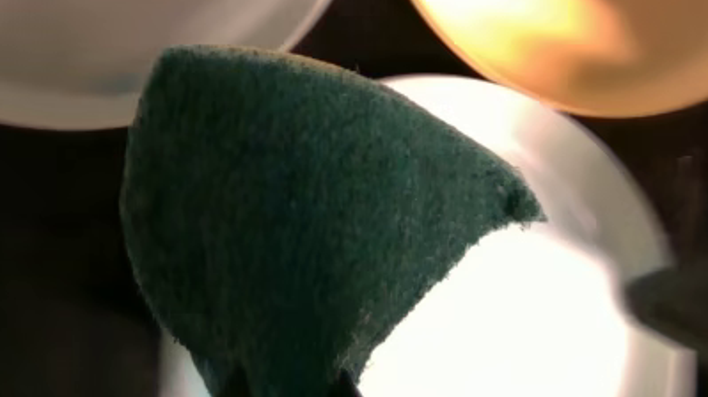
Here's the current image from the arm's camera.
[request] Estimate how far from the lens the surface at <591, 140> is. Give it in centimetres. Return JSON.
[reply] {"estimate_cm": 23.9}
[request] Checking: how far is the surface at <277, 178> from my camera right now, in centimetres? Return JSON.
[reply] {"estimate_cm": 8.5}
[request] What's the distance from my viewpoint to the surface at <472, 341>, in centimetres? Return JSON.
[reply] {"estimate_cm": 22.0}
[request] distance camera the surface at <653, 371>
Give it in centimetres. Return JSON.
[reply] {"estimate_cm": 23.9}
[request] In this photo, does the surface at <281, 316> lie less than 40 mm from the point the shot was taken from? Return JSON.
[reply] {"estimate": false}
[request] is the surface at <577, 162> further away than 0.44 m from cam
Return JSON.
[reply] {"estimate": false}
